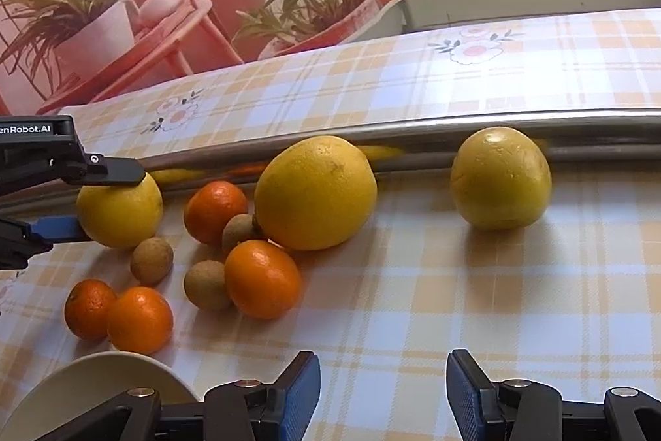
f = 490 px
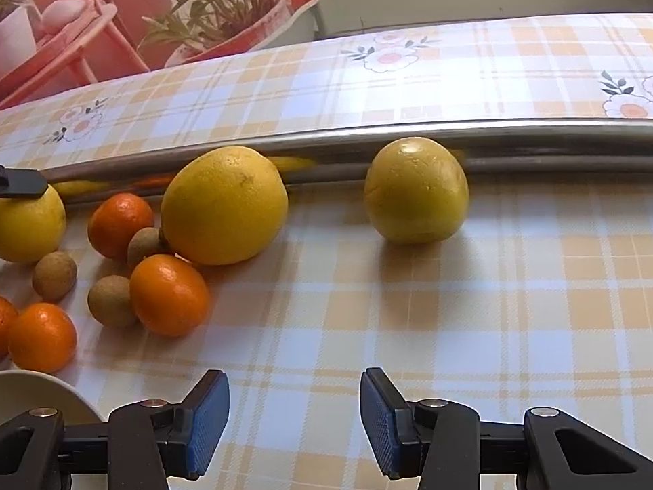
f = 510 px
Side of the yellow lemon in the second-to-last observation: left.
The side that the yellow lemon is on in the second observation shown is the left.
